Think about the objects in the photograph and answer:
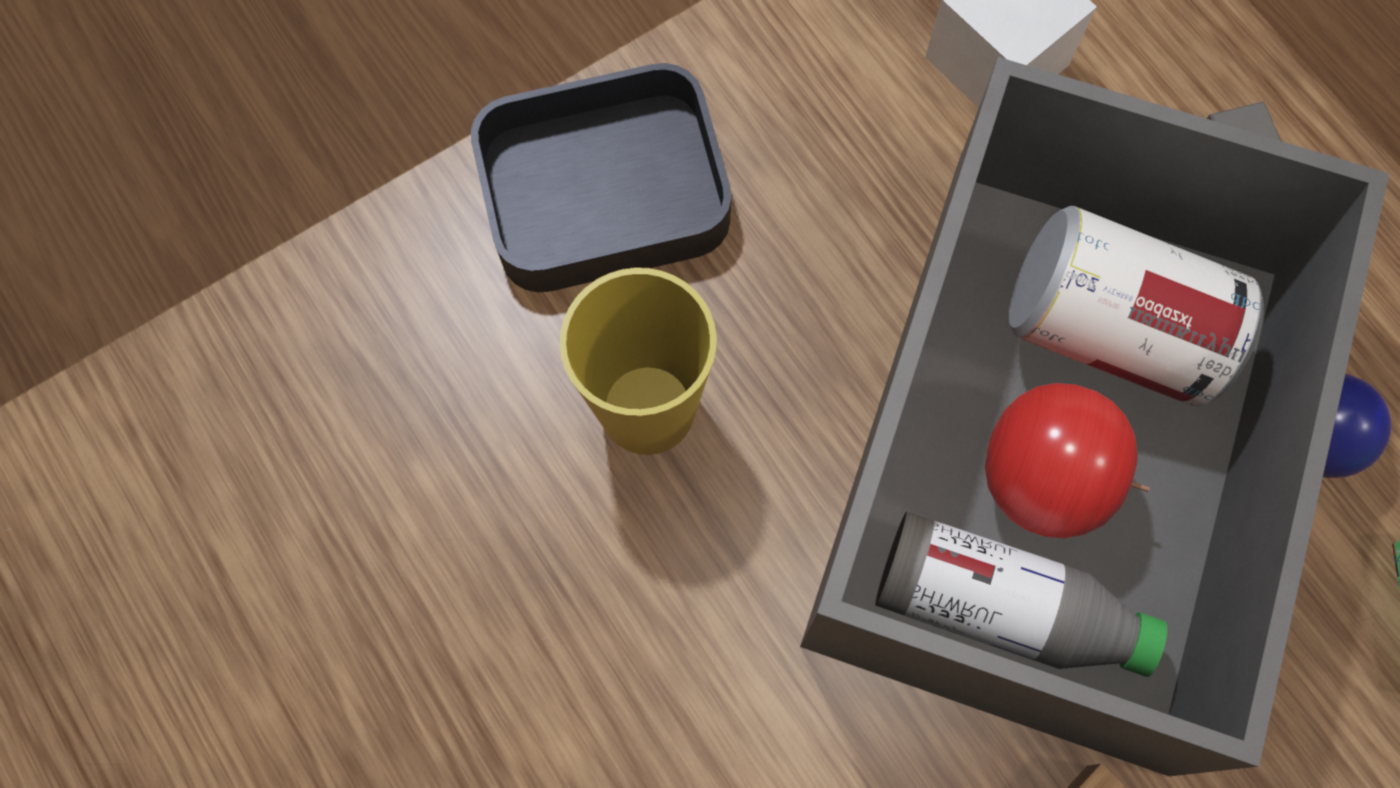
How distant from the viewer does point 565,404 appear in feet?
2.507

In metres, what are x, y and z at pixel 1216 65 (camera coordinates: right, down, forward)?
(0.314, -0.200, 0.828)

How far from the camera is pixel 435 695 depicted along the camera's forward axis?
2.348 ft

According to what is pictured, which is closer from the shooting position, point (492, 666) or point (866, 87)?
point (492, 666)

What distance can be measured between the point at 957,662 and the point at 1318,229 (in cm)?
32.2

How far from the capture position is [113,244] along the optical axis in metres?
1.541

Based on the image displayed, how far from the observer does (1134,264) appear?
0.685 meters

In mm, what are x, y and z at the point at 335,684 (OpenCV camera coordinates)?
(-192, 153, 718)

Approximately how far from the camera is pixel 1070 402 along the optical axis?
68.2 centimetres

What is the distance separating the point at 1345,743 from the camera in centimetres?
70.6

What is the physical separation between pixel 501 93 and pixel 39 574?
97.9cm

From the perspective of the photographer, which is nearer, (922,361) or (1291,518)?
(1291,518)

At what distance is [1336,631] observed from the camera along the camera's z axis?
0.724m

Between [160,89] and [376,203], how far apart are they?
94.6 cm

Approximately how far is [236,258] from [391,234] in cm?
81.6

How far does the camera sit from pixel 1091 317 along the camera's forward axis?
0.686 m

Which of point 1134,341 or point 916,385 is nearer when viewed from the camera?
point 1134,341
